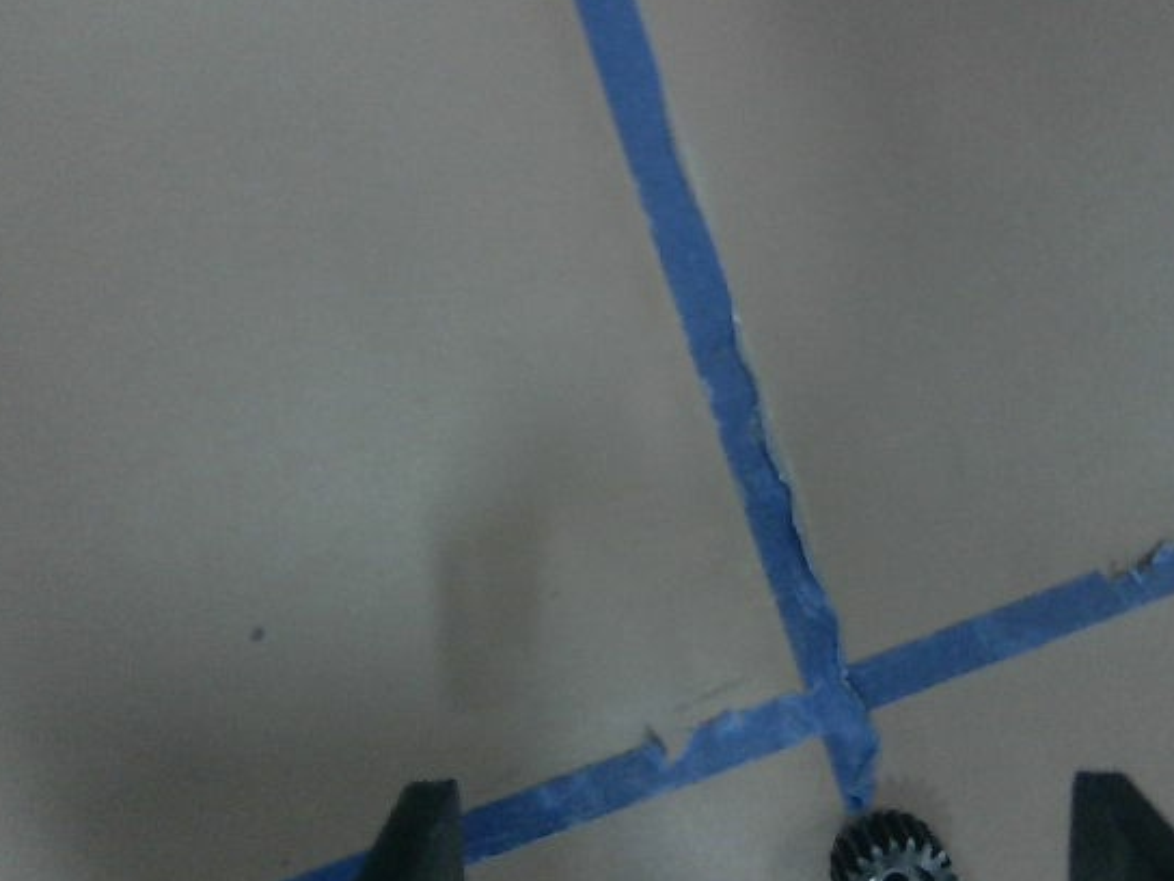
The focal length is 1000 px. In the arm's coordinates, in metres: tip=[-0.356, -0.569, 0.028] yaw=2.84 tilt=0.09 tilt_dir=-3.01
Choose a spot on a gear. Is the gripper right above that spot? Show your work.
Gear: pixel (894, 877)
Where the gripper would land: (737, 738)
Error right in the image ≈ 0.028 m
Error up in the image ≈ -0.025 m
Image right, in the arm's axes = (cos(yaw), sin(yaw)) = (cos(2.84), sin(2.84)) = (-0.955, 0.297)
Image up, in the arm's axes = (-sin(yaw), cos(yaw)) = (-0.297, -0.955)
Move = error right * image right + error up * image up = 0.028 * (-0.955, 0.297) + (-0.025) * (-0.297, -0.955) = (-0.019, 0.032) m
New position = tip + move = (-0.356, -0.569) + (-0.019, 0.032) = (-0.375, -0.537) m
Length of the move = sqrt((-0.019)^2 + 0.032^2) = 0.037 m
Lined up (within 0.02 m)? 0.037 >= 0.02, so no
